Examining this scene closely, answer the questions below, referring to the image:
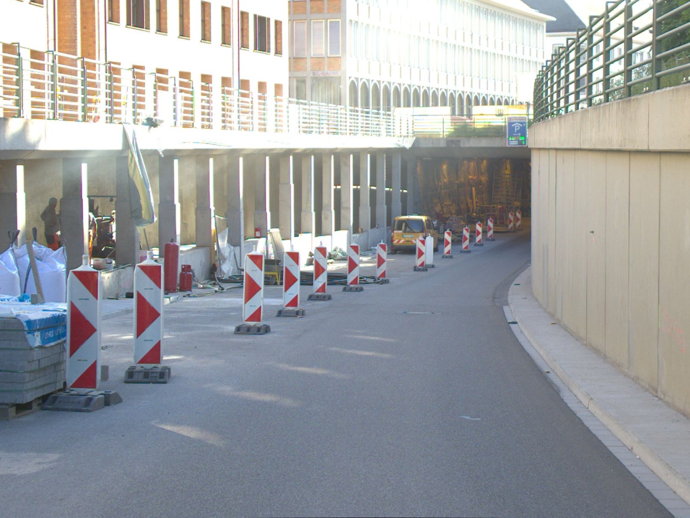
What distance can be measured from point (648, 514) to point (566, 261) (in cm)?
1692

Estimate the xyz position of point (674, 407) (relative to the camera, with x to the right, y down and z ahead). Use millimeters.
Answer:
(2741, 1229, 12261)

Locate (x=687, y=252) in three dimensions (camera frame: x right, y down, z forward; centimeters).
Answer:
(276, -5, 1186)

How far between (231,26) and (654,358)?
67.1 meters

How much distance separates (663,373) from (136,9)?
56212 millimetres

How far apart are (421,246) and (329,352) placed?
161 feet

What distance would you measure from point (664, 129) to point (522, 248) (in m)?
60.9

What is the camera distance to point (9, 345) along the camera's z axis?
11.8 m

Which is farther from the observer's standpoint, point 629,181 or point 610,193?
point 610,193

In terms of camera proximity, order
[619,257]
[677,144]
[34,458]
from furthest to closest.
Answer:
[619,257], [677,144], [34,458]

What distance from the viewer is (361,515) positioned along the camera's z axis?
315 inches

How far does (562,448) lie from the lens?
10681 millimetres

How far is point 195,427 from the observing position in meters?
11.7

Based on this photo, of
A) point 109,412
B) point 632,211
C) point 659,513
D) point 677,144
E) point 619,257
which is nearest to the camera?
point 659,513

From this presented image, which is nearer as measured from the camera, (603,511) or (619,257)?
(603,511)

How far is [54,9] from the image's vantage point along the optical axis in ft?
188

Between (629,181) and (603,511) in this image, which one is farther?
(629,181)

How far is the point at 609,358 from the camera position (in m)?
17.2

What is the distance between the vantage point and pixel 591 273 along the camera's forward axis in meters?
19.5

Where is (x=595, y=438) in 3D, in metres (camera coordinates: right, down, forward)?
(1.89, 1.34, 11.11)

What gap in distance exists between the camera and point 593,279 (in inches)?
765

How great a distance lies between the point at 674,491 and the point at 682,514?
678mm

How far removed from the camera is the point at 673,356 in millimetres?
12523
